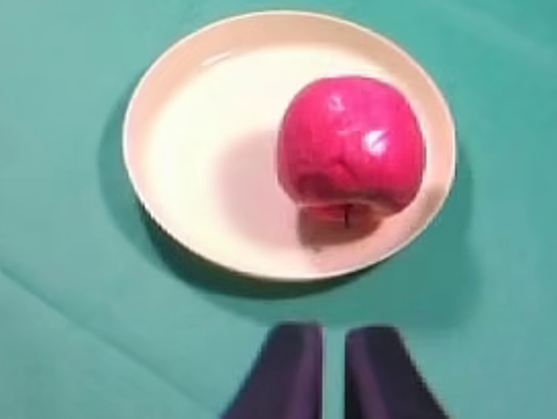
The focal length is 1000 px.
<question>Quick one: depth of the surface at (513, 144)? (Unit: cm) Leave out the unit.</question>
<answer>58.3</answer>
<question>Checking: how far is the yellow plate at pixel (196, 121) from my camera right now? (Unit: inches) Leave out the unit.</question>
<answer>22.3</answer>
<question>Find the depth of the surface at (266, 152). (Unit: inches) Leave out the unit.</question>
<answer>22.0</answer>
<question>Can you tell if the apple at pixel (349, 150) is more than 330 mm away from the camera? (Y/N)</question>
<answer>Y</answer>
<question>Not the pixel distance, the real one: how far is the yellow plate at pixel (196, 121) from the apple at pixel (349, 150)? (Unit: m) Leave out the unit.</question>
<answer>0.124</answer>
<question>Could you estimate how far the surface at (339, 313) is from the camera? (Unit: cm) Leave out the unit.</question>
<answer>51.8</answer>
